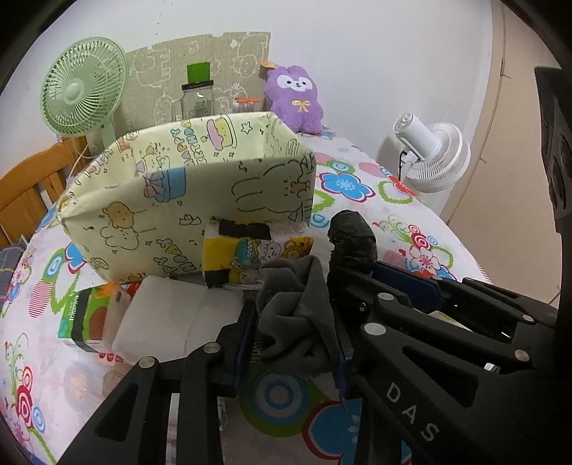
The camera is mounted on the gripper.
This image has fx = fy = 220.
The gripper's maximum opening is 10mm. Is the grey cloth at pixel (296, 331) narrow enough to go between the fingers?
=> No.
right or left: where does the pale yellow cartoon box at pixel (136, 214) have to go to get to the grey cloth at pixel (296, 331)?
=> Right.
Hey, how would you shift the grey cloth at pixel (296, 331) so it ends up where the black lid at pixel (203, 83) is? Use the camera's left/right, up/down and forward/back.
=> Left 179mm, up 376mm, forward 255mm.
To get the pale yellow cartoon box at pixel (136, 214) over to the black lid, would it have to move closer to the camera or farther from the camera?
=> Farther.
Starting at the pale yellow cartoon box at pixel (136, 214) in the picture, would you move down or up to reach the black lid?
=> Up.
